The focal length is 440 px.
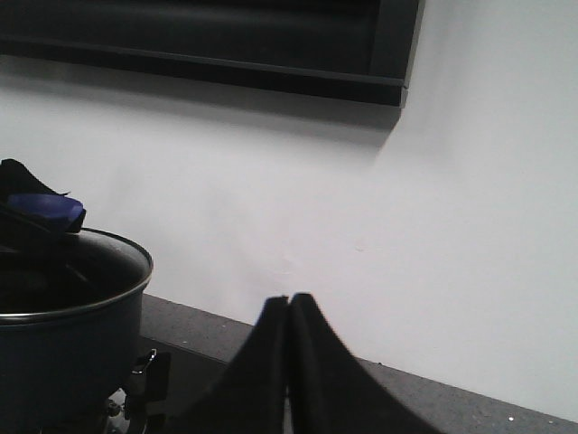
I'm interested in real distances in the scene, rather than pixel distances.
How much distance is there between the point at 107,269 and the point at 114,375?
7.8 centimetres

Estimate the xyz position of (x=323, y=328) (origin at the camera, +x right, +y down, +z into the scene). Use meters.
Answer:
(0.006, 0.024, 0.089)

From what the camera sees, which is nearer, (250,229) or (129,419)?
(129,419)

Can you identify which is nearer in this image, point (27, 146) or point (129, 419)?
point (129, 419)

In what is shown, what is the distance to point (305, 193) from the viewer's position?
0.54m

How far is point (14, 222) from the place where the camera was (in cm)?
30.3

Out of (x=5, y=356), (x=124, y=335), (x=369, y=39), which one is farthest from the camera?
(x=369, y=39)

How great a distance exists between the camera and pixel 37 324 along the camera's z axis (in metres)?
0.27

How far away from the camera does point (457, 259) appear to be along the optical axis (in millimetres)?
505

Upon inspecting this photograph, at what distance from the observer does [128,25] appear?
20.49 inches

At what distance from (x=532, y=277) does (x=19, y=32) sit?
68.8 cm

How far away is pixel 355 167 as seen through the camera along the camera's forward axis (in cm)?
51.7

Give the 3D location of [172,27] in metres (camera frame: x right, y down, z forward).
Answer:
(-0.135, -0.203, 0.503)

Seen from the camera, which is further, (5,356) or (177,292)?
(177,292)

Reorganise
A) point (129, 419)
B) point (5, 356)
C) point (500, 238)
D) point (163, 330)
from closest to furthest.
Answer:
1. point (5, 356)
2. point (129, 419)
3. point (500, 238)
4. point (163, 330)

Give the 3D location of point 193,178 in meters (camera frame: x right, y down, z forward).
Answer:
(-0.130, -0.038, 0.580)

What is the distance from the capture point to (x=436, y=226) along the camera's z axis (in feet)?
1.66

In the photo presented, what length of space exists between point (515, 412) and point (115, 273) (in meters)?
0.44

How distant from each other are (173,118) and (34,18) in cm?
21.1

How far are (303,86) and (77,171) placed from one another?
37.6 centimetres

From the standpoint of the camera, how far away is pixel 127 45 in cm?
52.4

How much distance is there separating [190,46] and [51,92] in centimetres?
26.0

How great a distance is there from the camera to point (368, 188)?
517mm
